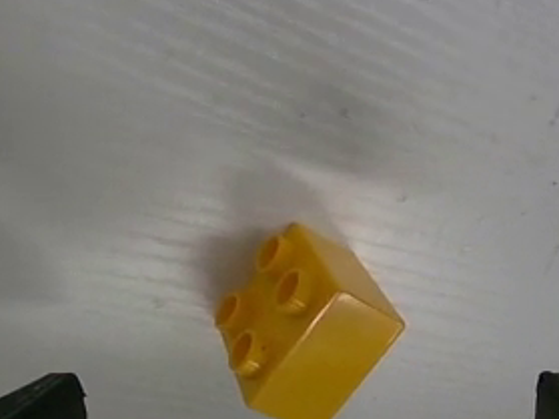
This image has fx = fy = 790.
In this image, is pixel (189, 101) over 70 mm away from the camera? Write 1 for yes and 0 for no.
1
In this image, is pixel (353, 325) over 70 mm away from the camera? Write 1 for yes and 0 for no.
1
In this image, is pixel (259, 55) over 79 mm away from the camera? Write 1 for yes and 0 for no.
1
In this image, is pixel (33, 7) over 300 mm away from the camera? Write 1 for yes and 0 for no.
0
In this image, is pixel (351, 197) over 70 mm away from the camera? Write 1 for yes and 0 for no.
1
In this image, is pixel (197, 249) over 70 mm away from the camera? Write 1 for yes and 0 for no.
1
